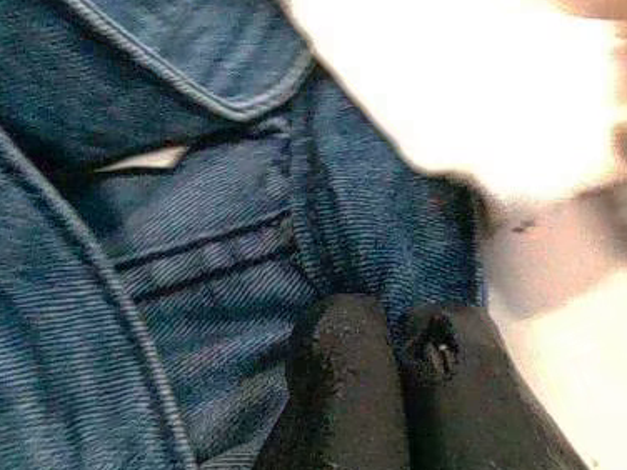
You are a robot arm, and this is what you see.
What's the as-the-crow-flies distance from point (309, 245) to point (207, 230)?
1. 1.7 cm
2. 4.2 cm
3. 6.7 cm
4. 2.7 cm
1. 1.7 cm
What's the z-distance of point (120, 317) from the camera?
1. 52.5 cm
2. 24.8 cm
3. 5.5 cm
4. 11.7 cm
4. 11.7 cm
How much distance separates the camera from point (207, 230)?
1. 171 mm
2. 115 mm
2. 115 mm
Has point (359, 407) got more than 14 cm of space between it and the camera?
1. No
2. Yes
1. No
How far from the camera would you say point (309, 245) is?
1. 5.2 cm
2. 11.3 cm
2. 11.3 cm
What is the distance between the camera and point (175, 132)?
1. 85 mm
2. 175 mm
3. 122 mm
3. 122 mm
